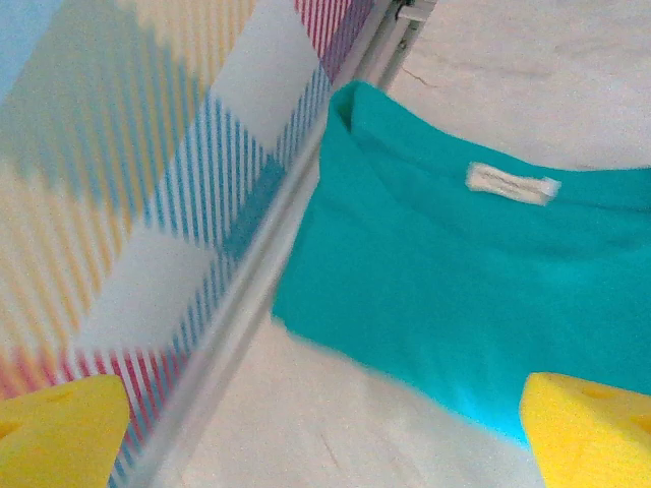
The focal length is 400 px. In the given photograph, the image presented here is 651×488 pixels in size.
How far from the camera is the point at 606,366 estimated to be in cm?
17.8

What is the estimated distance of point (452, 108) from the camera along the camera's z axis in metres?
0.26

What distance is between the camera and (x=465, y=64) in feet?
0.88

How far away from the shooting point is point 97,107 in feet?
0.60

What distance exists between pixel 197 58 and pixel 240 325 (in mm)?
177

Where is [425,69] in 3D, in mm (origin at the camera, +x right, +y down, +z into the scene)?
(73, -122, 275)

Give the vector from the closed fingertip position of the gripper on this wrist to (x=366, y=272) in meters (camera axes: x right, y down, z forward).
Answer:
(0.025, -0.020, 0.128)

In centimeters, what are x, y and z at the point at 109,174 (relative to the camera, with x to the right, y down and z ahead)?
(-10.7, -3.6, 20.1)

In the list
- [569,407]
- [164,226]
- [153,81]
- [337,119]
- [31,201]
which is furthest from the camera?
[164,226]

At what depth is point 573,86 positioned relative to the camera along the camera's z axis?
241 millimetres

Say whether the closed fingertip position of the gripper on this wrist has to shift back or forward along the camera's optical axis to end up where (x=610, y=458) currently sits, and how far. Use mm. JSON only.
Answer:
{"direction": "back", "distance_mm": 26}

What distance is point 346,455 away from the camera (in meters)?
0.23

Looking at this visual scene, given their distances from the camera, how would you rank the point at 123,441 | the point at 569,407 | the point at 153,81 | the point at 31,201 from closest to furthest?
the point at 569,407
the point at 31,201
the point at 153,81
the point at 123,441

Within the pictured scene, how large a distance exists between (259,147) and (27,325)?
18.3 cm

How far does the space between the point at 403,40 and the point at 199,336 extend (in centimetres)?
27.5

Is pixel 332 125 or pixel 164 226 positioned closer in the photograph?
pixel 332 125

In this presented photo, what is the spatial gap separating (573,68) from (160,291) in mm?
300

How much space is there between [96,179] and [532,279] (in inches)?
8.70

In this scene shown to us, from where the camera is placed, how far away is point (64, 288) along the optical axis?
205mm

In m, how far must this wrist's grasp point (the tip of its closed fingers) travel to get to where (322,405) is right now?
0.17

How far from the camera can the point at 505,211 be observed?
0.21 meters

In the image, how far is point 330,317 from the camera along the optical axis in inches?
8.94

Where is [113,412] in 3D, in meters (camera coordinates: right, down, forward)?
(-0.046, 0.037, 0.089)

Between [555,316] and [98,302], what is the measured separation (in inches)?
9.56

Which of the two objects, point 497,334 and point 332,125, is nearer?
point 497,334

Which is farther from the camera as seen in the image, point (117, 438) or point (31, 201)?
point (31, 201)

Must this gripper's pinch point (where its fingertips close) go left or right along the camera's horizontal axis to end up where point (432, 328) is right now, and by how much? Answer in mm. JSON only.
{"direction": "right", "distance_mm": 56}
